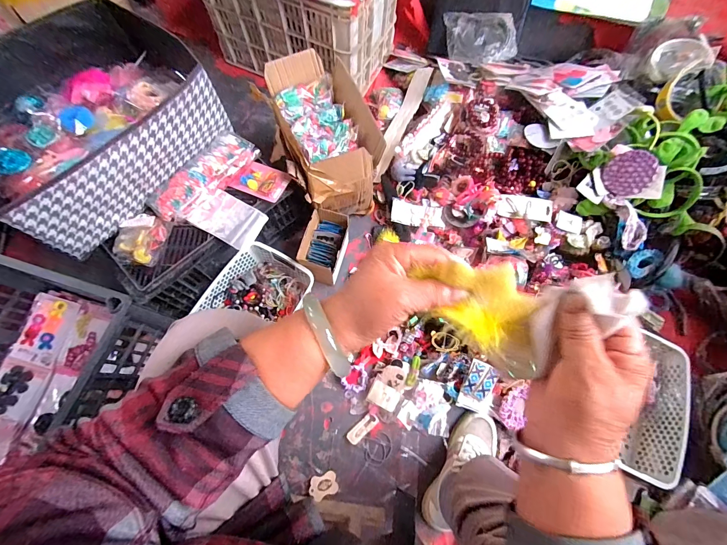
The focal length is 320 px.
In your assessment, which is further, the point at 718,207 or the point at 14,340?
the point at 718,207

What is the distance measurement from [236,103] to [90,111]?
468 mm

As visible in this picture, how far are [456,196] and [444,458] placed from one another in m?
0.629

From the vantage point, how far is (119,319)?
531 mm

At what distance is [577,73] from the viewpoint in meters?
0.908

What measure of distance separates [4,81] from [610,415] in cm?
102.8

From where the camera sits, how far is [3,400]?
2.181 feet

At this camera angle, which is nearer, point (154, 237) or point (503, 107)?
point (154, 237)

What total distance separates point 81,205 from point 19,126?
0.240 m

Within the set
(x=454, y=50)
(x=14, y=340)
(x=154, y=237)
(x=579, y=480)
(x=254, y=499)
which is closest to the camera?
(x=579, y=480)

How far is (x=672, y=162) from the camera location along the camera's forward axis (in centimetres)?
72.1

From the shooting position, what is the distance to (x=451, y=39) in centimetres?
100.3

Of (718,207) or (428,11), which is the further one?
(428,11)

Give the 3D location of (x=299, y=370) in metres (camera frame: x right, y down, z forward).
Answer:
(-0.048, 0.074, 0.243)

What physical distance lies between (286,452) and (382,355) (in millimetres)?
294

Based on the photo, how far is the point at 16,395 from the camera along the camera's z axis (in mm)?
672

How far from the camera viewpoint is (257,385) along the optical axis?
9.37 inches

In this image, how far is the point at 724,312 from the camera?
77.3 cm

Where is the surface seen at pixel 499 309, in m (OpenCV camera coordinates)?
(0.102, 0.028, 0.244)

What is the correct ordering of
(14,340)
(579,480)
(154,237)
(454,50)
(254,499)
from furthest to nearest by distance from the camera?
(454,50), (14,340), (154,237), (254,499), (579,480)

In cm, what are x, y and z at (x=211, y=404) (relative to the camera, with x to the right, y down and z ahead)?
(-10.6, 9.2, 22.6)

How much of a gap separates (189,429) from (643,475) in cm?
83.9

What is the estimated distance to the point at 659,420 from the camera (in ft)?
2.317
